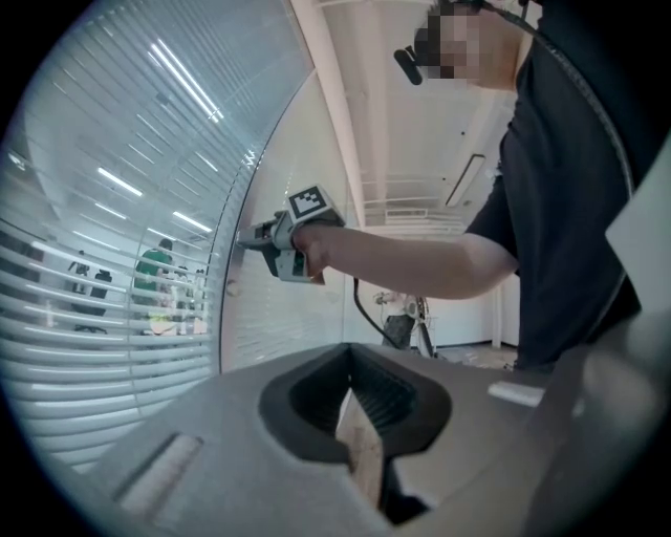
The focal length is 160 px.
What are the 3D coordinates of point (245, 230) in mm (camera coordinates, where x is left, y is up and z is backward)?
(173, 67, -268)

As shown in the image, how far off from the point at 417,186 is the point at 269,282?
11.493ft

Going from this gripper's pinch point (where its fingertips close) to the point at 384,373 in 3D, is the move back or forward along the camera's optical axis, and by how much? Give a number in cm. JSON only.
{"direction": "back", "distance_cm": 4.1}

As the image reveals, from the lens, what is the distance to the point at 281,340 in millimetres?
420

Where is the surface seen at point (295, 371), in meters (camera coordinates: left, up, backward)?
(0.021, -0.052, -0.067)

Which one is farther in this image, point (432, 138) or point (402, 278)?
point (432, 138)

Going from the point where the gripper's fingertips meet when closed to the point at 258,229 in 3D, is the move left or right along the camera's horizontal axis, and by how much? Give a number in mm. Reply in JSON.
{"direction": "left", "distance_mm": 148}

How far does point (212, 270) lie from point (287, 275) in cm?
14.7

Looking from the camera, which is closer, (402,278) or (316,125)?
(402,278)

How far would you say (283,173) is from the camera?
446 mm

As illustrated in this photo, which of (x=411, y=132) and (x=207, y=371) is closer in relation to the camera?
(x=207, y=371)

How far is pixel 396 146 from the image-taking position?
2.152 metres

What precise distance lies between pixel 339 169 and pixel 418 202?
2.768 metres

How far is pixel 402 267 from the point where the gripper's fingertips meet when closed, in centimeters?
14.8

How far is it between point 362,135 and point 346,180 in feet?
4.328

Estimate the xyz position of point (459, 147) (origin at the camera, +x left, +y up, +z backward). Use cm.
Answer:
(-201.6, 197.7, -186.7)

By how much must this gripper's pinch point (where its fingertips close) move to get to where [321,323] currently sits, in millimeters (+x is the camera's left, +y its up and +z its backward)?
(92, -231, -642)

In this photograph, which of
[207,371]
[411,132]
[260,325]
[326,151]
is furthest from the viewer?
[411,132]

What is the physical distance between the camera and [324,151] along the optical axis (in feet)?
2.798

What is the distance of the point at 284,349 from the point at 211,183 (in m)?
0.464

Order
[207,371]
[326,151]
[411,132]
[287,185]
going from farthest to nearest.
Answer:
[411,132]
[326,151]
[287,185]
[207,371]

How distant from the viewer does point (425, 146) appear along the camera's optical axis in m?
2.037

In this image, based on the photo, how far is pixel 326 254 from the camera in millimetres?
238

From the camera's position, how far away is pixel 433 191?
290.2 cm

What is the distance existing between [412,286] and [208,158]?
1.392 feet

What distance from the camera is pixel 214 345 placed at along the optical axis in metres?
0.222

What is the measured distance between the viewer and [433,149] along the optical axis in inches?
80.80
